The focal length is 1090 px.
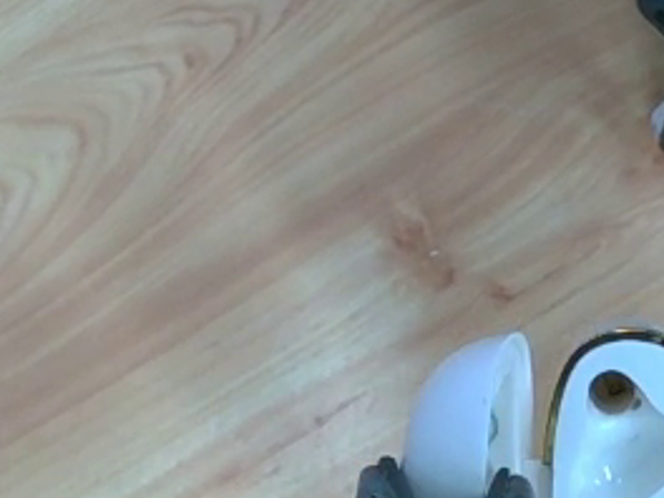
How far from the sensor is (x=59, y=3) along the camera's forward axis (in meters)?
0.387

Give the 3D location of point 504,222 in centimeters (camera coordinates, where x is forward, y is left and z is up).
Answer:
(37.1, -5.9, 0.9)

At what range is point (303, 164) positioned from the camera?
1.242 ft

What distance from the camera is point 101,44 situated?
38.5cm

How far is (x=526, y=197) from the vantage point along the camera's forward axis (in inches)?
14.58

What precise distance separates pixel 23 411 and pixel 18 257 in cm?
5.3

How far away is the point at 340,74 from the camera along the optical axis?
1.236ft

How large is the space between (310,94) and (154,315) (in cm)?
9.3

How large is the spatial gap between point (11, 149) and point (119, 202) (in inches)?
1.58

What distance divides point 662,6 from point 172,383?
0.710 ft

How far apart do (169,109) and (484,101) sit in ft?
0.348

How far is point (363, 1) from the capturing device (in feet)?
1.233

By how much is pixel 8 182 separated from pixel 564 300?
0.635 ft

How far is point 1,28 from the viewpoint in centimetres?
38.9

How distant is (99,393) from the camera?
15.26 inches

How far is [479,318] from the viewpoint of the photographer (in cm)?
37.3

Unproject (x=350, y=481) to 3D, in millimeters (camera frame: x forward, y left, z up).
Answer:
(378, -7, -82)

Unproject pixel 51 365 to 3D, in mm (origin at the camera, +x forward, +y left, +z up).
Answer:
(389, 96, -41)
